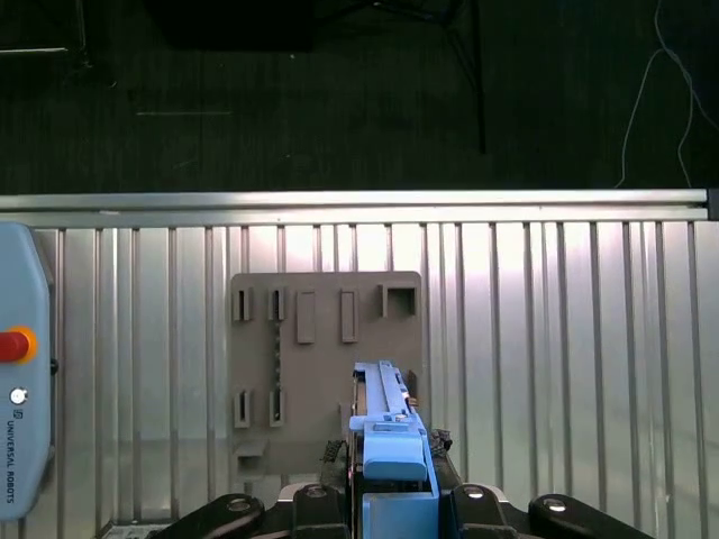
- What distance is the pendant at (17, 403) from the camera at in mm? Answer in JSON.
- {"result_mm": 430}
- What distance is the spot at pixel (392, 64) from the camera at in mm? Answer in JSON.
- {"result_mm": 1322}
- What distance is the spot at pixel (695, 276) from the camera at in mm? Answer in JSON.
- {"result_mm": 516}
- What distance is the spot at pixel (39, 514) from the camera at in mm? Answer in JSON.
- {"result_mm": 467}
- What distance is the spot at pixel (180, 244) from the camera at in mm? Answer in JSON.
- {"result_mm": 485}
